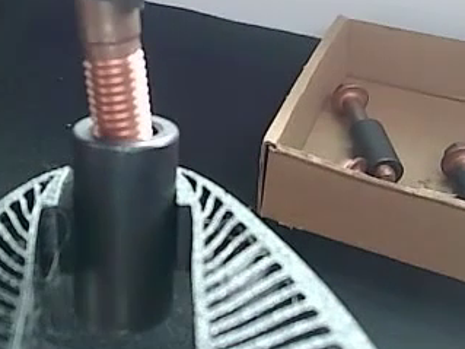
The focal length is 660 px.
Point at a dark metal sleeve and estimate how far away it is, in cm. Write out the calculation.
Position in the image: (123, 180)
Opposite edges: (73, 224), (175, 224)
Size in the image = 175 − 73 = 102 px
Real size ≈ 1.9 cm
Depth = focal length × real size ÷ size in the image = 660 × 1.9 ÷ 102 = 12.3 cm
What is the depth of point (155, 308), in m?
0.124
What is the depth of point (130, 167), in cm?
11.5
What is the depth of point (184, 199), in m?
0.123
